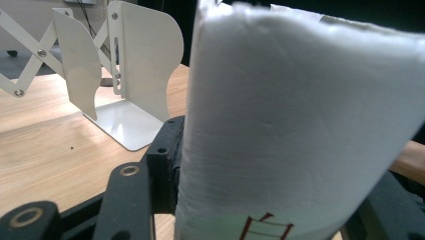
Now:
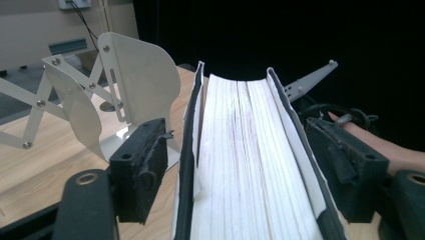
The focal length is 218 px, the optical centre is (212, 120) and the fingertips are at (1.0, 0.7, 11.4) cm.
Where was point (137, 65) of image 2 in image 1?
[142, 35]
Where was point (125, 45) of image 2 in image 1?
[133, 14]
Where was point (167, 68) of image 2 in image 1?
[173, 37]
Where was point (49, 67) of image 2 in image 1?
[59, 16]
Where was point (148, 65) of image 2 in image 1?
[154, 35]
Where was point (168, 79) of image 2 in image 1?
[172, 48]
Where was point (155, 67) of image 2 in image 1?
[161, 37]
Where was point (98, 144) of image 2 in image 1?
[94, 109]
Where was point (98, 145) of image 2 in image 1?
[94, 110]
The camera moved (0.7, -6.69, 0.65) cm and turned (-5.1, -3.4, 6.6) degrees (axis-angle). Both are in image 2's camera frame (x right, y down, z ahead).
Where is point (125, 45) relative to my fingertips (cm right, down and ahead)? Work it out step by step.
Same point in image 1: (133, 14)
Lens distortion: small
Without the rotation = (133, 14) rotated by (5.1, 3.4, -6.6) degrees = (131, 1)
Parallax in y = 1 − 45 = -44 px
Pixels from centre = 1 − 120 = -119 px
Depth = (focal length × move down − pixels from centre × move ahead) / parallax = (218 × (-6.69) − (-119) × 0.65) / (-44) = (-1458.42 − (-77.35)) / (-44) = -1381.07 / (-44) = 31.4 cm
Right of the camera = (x − centre x) × depth / focal length = (125 − 212) × 31.4 / 218 = -12.5 cm
Down from the camera = (y − centre y) × depth / focal length = (45 − 120) × 31.4 / 218 = -10.8 cm
From the fingertips = (right, down, depth) − fingertips = (-12.5, -10.8, 31.4) − (1.0, 0.7, 11.4) = (-13.5, -11.5, 20.0) cm
Between the fingers? no
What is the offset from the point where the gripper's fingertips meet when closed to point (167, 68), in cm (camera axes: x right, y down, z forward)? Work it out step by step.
Same point in image 1: (173, 37)
Lens distortion: small
Without the rotation = (173, 37) rotated by (5.1, 3.4, -6.6) degrees = (174, 19)
Parallax in y = 19 − 68 = -49 px
Pixels from centre = 19 − 120 = -101 px
Depth = (focal length × move down − pixels from centre × move ahead) / parallax = (218 × (-6.69) − (-101) × 0.65) / (-49) = (-1458.42 − (-65.65)) / (-49) = -1392.77 / (-49) = 28.4 cm
Right of the camera = (x − centre x) × depth / focal length = (167 − 212) × 28.4 / 218 = -5.9 cm
Down from the camera = (y − centre y) × depth / focal length = (68 − 120) × 28.4 / 218 = -6.8 cm
From the fingertips = (right, down, depth) − fingertips = (-5.9, -6.8, 28.4) − (1.0, 0.7, 11.4) = (-6.9, -7.5, 17.0) cm
Between the fingers? no
